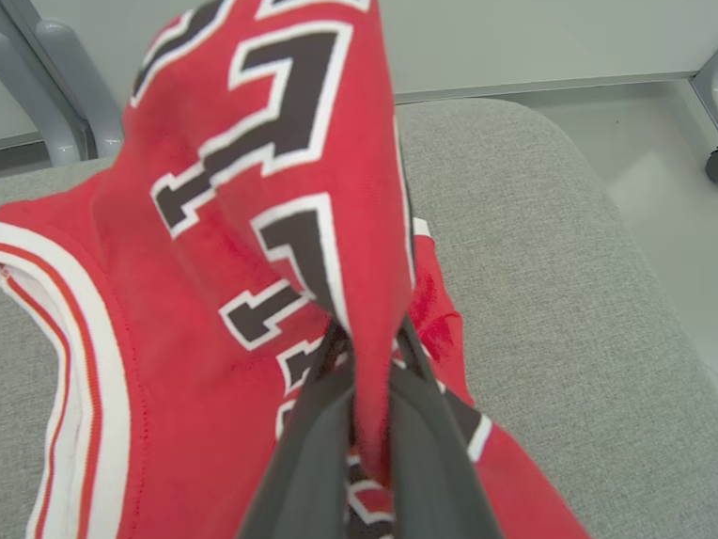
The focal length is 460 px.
Operator: Estimate the extra distance from the camera to point (x=398, y=18) compared with point (x=687, y=365).
Robot: 33.6cm
Operator: Depth-wise, point (x=494, y=164) or point (x=550, y=451): which comes first?
Robot: point (x=550, y=451)
Operator: What's the distance from my viewpoint to point (x=622, y=253)?
Robot: 29.3cm
Operator: Report the depth value at point (x=627, y=255).
Robot: 29.3cm
Operator: Is point (x=27, y=346) nearer than 10cm to the camera or not?
Robot: no
